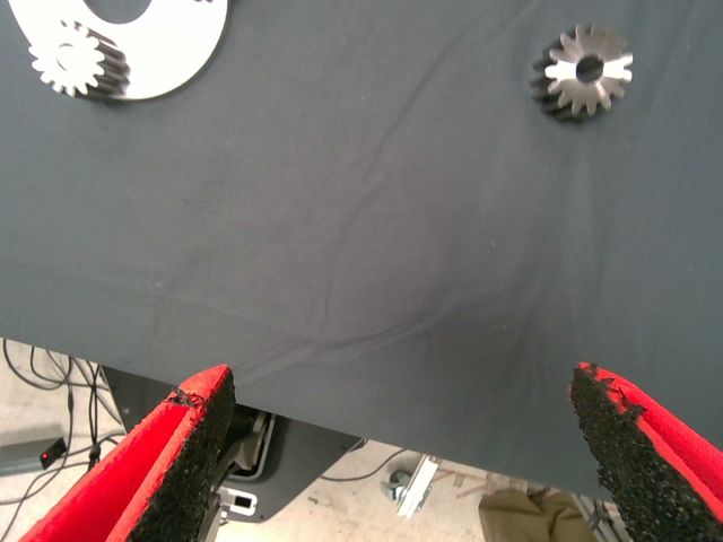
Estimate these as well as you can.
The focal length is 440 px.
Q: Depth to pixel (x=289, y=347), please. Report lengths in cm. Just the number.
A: 30.6
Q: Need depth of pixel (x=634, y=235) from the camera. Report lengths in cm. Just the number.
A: 29.7
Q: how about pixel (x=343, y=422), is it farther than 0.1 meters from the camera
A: Yes.
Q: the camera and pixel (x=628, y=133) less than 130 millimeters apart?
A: No.
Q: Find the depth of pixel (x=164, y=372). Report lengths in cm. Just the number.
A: 30.7
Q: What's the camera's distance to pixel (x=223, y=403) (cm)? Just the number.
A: 9.0
